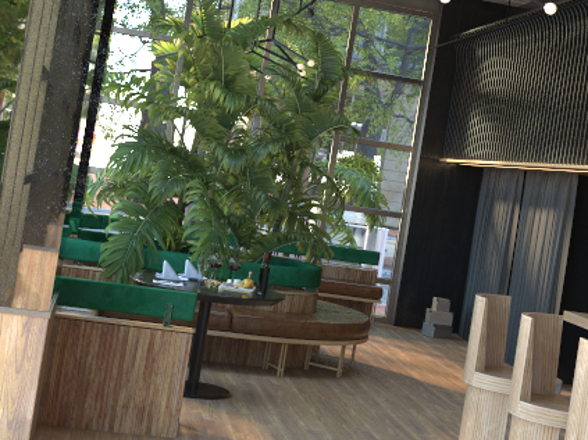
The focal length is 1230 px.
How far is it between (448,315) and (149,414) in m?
7.26

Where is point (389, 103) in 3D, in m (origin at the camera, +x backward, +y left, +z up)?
(-14.79, -1.15, 1.41)

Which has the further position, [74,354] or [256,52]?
[256,52]

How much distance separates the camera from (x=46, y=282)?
20.4 ft

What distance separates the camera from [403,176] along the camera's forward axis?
14.9 m

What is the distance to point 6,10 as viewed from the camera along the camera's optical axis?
6.28 feet

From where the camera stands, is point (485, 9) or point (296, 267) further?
point (485, 9)

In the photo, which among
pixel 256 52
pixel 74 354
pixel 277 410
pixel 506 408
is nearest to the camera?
pixel 506 408

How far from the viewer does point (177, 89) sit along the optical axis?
47.2 ft

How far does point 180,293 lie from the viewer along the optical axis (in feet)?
24.1

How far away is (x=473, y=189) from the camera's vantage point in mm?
14760

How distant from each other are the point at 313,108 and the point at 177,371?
4.16 meters

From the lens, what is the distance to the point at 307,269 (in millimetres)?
10522

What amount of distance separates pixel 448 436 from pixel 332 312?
2.54 meters

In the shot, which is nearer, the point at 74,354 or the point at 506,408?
the point at 506,408

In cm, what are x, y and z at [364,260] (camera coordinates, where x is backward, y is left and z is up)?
(-1467, -85, -48)

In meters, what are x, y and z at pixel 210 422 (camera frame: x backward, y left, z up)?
(-7.93, 0.51, -1.27)

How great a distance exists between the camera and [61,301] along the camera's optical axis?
7.26 metres

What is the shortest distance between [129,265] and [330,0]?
5.76 metres

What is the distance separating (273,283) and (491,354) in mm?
3591

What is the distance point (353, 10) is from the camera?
14599mm

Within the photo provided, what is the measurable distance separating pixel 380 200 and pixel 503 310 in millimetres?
7841

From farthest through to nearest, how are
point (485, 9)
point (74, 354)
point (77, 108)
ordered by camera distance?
point (485, 9) > point (74, 354) > point (77, 108)
